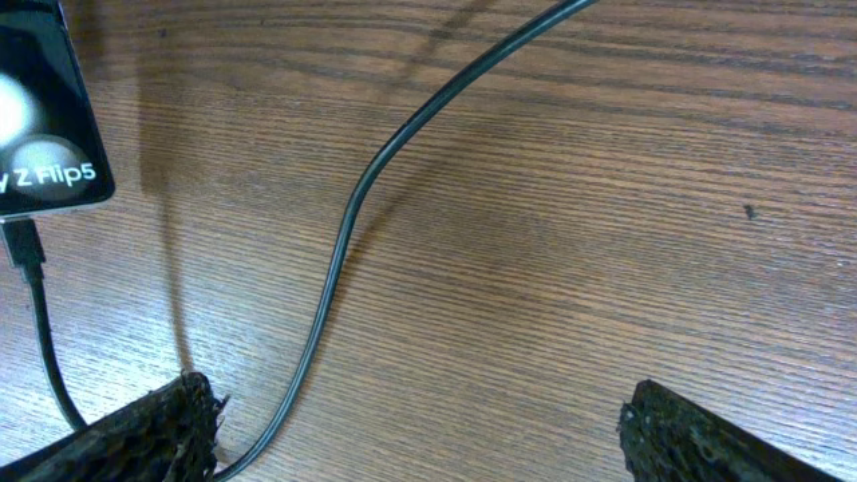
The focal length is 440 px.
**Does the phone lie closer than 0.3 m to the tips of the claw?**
yes

